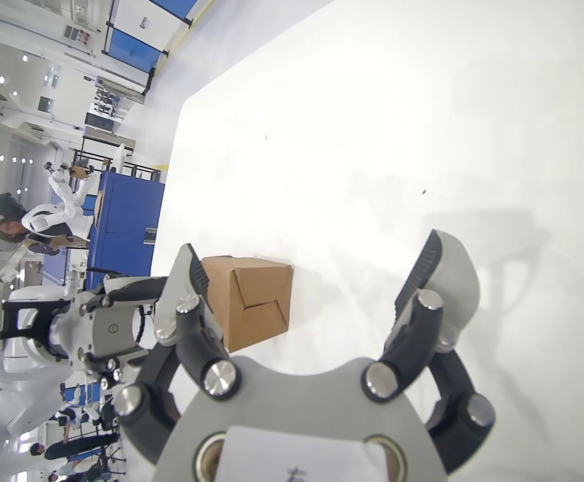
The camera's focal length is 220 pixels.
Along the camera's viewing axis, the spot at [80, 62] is 386.6 centimeters out.
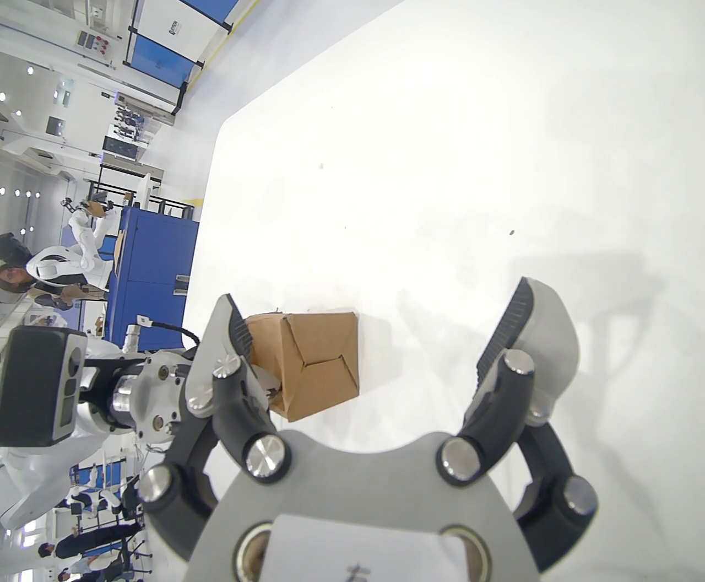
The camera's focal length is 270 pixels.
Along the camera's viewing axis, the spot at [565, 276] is 15.8 centimeters out.
